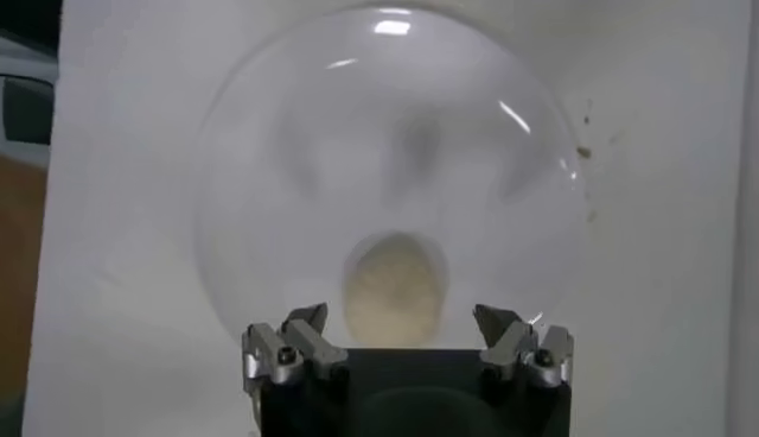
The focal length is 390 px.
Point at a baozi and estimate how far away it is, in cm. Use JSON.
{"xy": [394, 286], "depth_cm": 32.3}
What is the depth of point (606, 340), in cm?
34.0
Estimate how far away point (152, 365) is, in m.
0.31
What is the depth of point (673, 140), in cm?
34.3
